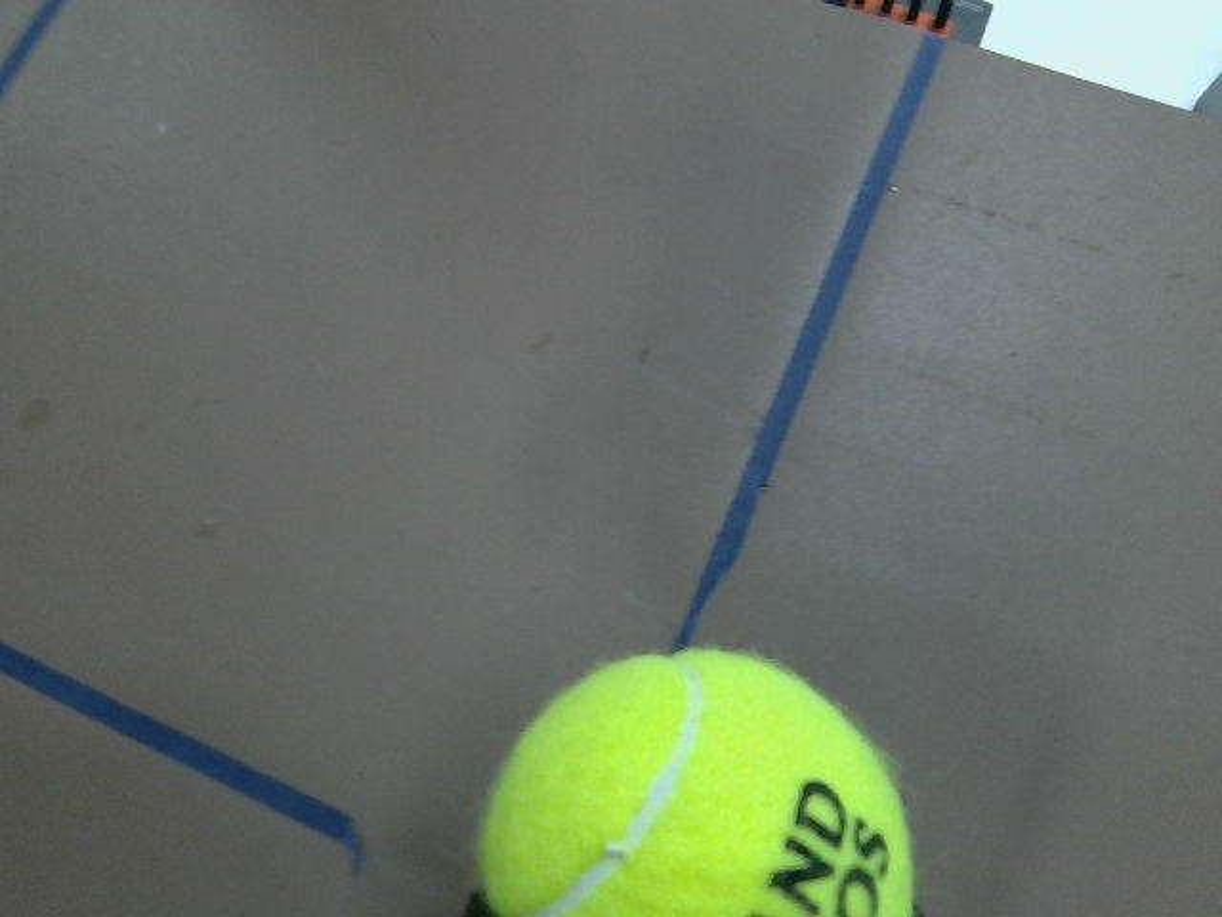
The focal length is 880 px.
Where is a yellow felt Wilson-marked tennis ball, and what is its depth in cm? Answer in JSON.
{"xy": [690, 784], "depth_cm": 13.0}
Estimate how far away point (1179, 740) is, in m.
0.312
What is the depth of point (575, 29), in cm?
41.0
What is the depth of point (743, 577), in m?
0.338
